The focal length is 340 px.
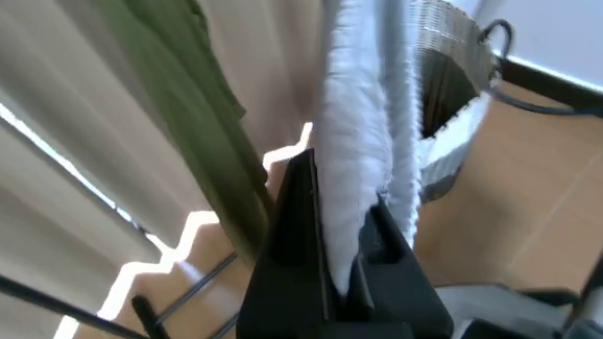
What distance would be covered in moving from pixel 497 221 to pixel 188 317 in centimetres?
95.3

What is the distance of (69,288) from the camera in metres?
0.895

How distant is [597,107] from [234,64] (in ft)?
4.074

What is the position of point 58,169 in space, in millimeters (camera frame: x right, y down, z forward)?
(-513, 0, 711)

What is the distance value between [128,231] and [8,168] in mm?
346

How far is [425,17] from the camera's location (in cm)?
93.6

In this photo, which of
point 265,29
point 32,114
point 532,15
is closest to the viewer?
point 32,114

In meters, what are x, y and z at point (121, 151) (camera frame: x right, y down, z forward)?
(-0.425, -0.042, 0.800)

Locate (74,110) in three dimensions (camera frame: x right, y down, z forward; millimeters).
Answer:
(-455, -119, 677)

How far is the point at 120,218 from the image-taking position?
0.895 m

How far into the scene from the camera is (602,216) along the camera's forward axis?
97.9cm

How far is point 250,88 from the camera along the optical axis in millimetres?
921

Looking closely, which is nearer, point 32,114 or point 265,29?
point 32,114

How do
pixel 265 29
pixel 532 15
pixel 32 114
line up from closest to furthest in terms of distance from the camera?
1. pixel 32 114
2. pixel 265 29
3. pixel 532 15

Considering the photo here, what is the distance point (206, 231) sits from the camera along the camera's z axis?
3.717ft

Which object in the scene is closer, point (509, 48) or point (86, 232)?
point (86, 232)

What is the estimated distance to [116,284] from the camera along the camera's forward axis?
101.7 centimetres

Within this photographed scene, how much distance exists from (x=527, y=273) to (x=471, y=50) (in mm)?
615

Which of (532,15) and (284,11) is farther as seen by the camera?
(532,15)

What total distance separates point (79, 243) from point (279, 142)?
0.624 metres

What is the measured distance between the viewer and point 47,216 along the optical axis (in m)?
0.745

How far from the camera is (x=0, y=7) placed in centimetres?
52.1

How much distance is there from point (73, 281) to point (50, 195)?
0.302 metres
